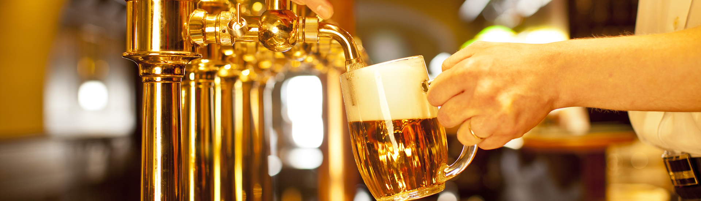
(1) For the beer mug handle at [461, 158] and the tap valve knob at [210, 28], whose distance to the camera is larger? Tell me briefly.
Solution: The beer mug handle, I'd say.
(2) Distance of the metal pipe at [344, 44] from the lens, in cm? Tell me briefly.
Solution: Estimated at 51.7 cm.
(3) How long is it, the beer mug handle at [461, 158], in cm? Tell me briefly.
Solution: 11.1 cm or so.
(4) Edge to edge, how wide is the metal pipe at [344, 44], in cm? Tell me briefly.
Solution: Around 1.6 cm across.
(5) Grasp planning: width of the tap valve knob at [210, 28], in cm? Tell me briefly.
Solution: I'd put it at 4.2 cm.
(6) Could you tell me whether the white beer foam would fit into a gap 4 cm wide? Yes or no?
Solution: no
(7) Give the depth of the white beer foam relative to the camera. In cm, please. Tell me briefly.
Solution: About 52.5 cm from the camera.
